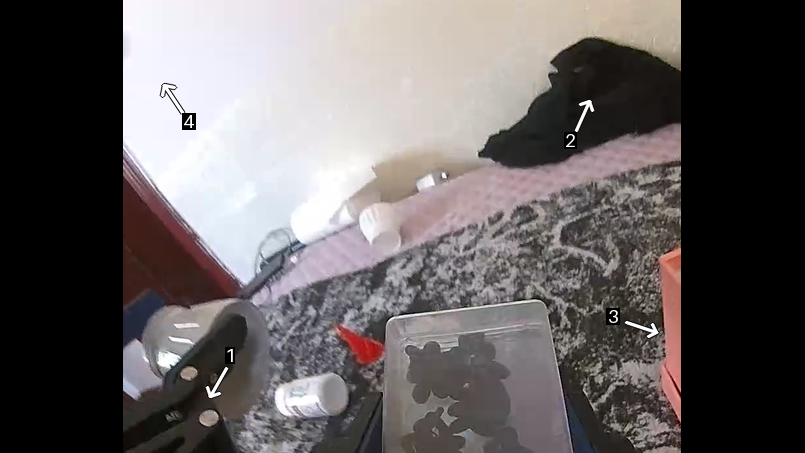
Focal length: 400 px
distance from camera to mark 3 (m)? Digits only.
0.243

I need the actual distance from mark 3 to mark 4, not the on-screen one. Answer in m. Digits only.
0.967

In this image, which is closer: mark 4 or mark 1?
mark 1

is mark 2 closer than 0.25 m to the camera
No.

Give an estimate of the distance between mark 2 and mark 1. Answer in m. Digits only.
0.541

